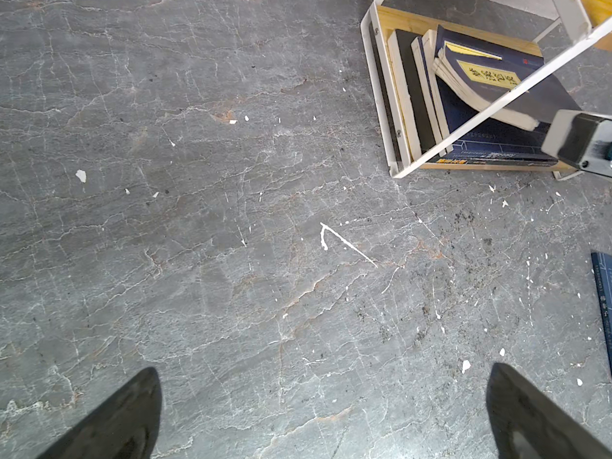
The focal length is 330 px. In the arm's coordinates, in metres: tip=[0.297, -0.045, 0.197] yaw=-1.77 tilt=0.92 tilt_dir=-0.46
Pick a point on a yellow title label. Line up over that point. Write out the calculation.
Yellow title label: at (455, 48)
Spot straight below the gripper: (245, 370)
Gap right in the picture ≈ 0.175 m
Gap up in the picture ≈ 0.277 m
Picture right, in the arm's axes = (cos(yaw), sin(yaw)) = (cos(-1.77), sin(-1.77)) = (-0.198, -0.980)
Picture up, in the arm's axes = (-sin(yaw), cos(yaw)) = (0.980, -0.198)
Move = gap right × picture right + gap up × picture up = 0.175 × (-0.198, -0.980) + 0.277 × (0.980, -0.198) = (0.237, -0.226) m
Target = tip + move = (0.297, -0.045) + (0.237, -0.226) = (0.534, -0.271) m
Length of the move = √(0.237² + (-0.226)²) = 0.327 m
Lined up before moving (within 0.02 m)? 0.327 ≥ 0.02, so no
